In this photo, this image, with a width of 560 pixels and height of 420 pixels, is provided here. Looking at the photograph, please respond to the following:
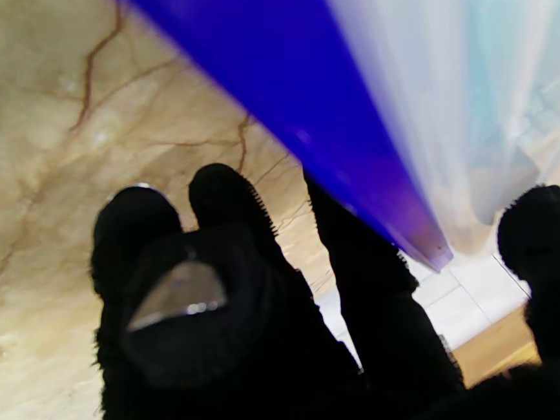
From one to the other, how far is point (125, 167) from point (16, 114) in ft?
0.111

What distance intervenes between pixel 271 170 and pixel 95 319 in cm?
12.7

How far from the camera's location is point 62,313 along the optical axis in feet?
0.599

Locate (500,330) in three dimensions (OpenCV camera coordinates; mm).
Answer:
(231, 126, 341)

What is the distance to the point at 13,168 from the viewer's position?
10.9 cm

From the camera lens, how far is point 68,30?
0.281 feet

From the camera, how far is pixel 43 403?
0.869ft

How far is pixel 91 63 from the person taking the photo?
94 mm

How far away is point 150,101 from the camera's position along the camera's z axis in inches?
4.29

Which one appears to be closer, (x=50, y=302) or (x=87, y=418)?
(x=50, y=302)

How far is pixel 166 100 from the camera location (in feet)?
0.363

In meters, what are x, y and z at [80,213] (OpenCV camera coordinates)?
(-0.069, 0.001, 0.134)

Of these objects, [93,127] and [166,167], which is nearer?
[93,127]

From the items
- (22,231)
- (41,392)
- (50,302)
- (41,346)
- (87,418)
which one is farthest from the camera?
(87,418)

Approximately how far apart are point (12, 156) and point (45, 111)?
1.8cm

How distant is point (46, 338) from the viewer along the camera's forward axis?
19.5cm

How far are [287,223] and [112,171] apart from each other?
0.361 feet

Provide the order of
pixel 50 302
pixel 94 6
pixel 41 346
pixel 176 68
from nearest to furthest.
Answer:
1. pixel 94 6
2. pixel 176 68
3. pixel 50 302
4. pixel 41 346

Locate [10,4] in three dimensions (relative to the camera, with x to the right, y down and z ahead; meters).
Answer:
(-0.054, -0.042, 0.078)

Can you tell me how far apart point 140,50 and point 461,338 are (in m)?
0.386

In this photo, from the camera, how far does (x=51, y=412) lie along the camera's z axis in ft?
0.942

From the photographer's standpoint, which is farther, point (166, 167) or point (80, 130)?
point (166, 167)
